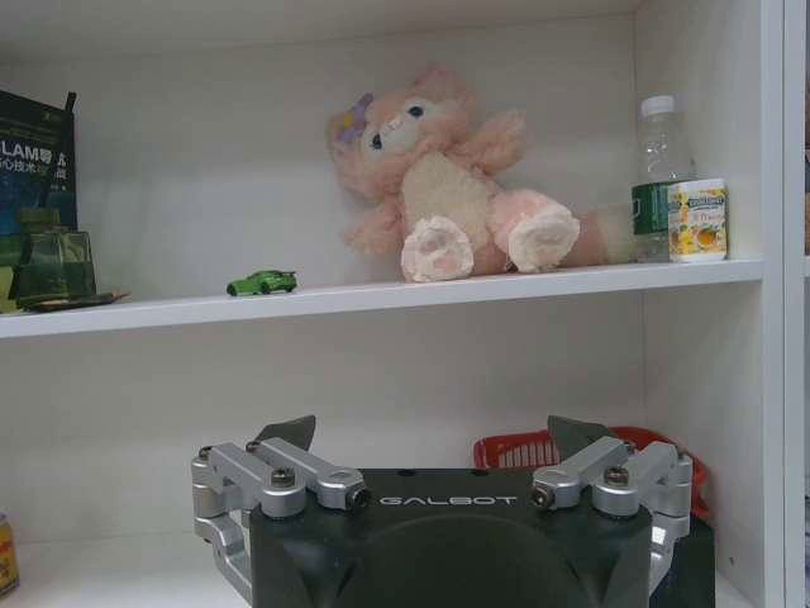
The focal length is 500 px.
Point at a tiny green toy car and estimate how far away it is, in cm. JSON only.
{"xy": [262, 283], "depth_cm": 51.0}
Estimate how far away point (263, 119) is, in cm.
66.7
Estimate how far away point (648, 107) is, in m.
0.54
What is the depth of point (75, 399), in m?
0.71
